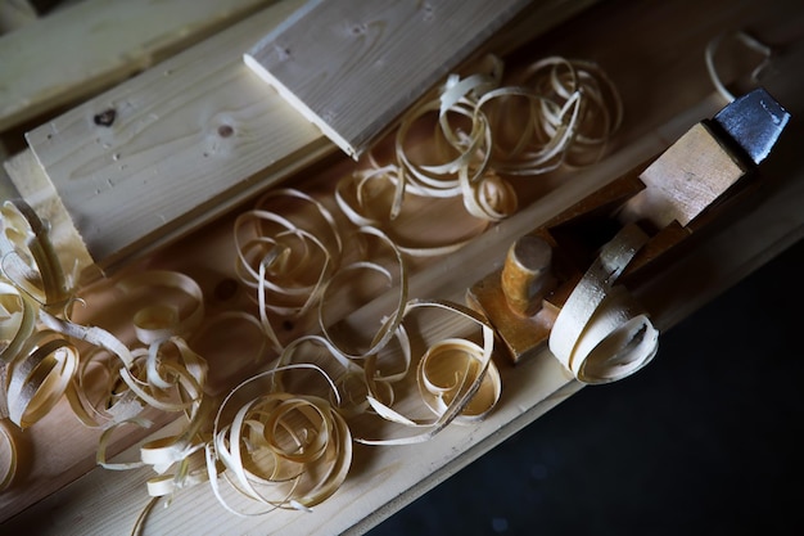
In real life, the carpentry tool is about 220 millimetres long.
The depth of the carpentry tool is 654 millimetres.
